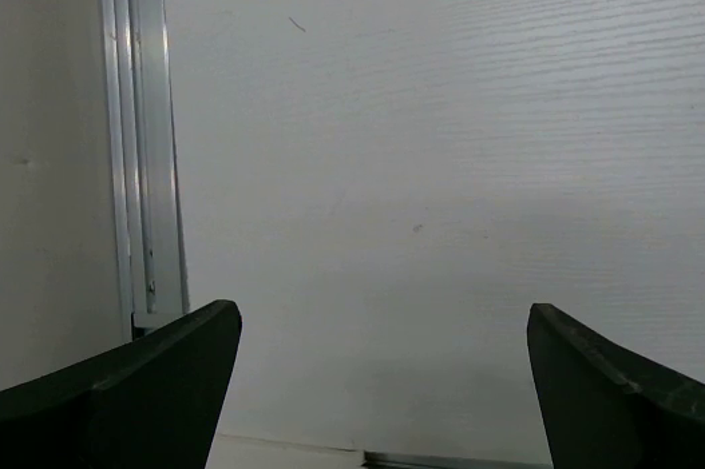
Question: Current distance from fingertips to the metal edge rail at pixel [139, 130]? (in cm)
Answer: 28.1

